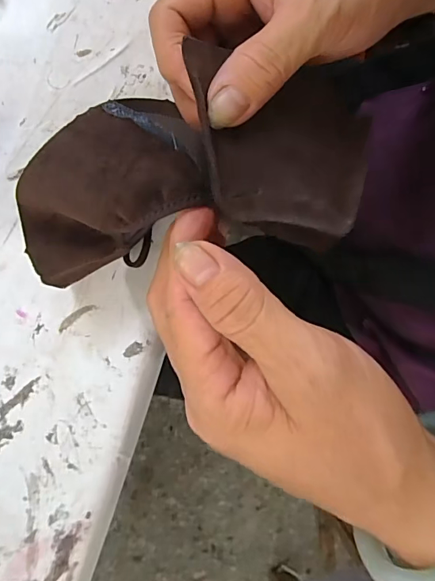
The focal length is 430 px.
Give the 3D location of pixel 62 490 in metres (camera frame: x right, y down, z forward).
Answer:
(-0.087, 0.097, 0.260)

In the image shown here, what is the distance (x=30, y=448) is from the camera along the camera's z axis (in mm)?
255

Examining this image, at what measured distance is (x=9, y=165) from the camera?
234mm

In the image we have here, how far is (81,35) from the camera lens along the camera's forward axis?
230mm

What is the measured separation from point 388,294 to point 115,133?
0.24 meters

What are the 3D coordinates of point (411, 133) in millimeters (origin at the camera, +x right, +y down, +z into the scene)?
(143, -123, 316)

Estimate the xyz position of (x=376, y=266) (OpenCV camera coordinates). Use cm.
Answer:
(11.0, -2.7, 32.6)

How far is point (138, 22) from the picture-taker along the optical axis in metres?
0.23

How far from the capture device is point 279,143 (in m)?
0.17

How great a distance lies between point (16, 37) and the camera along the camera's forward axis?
0.735 ft

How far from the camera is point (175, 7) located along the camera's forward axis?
5.82 inches

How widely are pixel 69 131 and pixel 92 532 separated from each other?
0.21 metres

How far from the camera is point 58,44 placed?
8.99 inches

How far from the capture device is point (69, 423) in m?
0.26
